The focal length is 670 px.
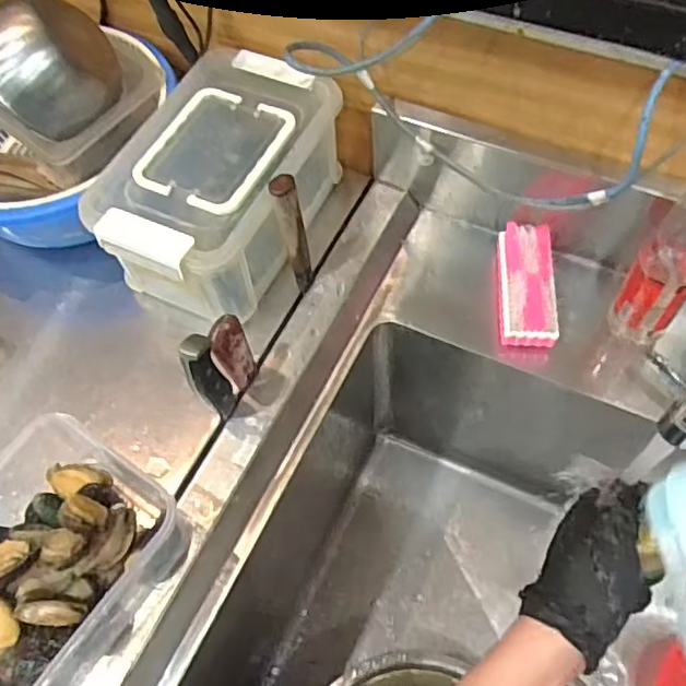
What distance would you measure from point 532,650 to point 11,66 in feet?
2.199

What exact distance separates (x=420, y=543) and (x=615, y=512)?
48.7 centimetres

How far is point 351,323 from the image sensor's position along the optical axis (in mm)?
676

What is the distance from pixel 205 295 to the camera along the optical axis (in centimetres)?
64.4

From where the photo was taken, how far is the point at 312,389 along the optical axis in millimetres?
645

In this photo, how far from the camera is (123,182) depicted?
0.624 metres

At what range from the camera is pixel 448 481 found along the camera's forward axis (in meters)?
0.902

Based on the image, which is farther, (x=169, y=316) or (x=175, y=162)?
(x=169, y=316)

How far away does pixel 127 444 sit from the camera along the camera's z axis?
60.8 centimetres

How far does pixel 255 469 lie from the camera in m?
0.604

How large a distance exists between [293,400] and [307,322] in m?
0.079

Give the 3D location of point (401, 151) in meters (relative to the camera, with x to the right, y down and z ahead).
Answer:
(0.065, -0.214, 0.744)

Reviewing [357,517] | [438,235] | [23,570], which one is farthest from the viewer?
[357,517]

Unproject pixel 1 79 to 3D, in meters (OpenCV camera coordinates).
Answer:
(-0.326, -0.252, 0.636)

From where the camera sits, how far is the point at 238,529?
1.924 ft

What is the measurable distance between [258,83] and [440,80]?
0.184 meters

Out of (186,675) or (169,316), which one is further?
(169,316)

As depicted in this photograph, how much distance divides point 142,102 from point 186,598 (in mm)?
500

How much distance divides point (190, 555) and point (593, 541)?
328mm

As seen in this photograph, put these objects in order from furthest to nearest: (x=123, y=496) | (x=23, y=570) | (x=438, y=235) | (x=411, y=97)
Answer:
(x=438, y=235) → (x=411, y=97) → (x=123, y=496) → (x=23, y=570)

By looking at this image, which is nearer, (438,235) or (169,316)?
(169,316)

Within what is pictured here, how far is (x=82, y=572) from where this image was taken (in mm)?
532

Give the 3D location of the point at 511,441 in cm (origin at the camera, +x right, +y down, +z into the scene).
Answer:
(19.4, 11.3, 76.3)
